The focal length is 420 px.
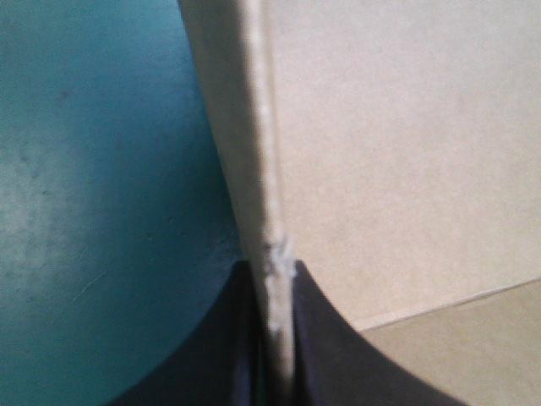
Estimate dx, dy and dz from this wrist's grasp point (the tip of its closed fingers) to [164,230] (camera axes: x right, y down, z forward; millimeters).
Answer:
(-56, -6, 102)

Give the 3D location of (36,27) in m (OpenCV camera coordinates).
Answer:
(-0.106, -0.072, 0.195)

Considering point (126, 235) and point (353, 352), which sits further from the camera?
point (126, 235)

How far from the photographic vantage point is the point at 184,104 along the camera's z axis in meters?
0.21

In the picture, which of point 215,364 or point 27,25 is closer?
point 215,364

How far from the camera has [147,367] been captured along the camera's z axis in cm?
23.1

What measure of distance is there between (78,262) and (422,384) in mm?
199

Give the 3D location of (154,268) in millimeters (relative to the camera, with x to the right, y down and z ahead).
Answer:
(-60, 46, 225)

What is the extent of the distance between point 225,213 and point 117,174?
0.06 m

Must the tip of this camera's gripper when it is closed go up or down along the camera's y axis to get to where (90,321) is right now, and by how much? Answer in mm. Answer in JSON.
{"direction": "down", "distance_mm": 43}

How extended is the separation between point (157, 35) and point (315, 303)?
16.4cm

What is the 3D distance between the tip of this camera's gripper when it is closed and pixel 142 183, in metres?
0.12

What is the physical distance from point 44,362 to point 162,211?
0.330 feet

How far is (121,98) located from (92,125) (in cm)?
2.0

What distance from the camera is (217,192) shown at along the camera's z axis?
22.3 centimetres

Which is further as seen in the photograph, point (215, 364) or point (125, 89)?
point (125, 89)

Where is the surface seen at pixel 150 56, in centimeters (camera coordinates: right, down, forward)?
(-5.7, -6.2, 20.7)

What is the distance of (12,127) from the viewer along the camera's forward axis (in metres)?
0.20

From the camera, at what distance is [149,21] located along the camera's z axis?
8.03 inches

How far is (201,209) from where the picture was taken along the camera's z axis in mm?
223

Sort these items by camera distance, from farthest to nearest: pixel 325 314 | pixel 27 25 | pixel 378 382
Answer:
pixel 27 25 > pixel 325 314 > pixel 378 382

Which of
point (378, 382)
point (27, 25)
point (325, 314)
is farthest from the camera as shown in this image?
point (27, 25)

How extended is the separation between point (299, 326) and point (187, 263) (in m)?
0.15

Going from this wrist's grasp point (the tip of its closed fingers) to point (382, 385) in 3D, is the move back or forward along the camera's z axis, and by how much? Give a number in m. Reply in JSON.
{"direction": "back", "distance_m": 0.058}

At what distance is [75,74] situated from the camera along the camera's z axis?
203 millimetres

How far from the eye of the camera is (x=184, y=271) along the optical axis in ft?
0.75

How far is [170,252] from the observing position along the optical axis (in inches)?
8.84
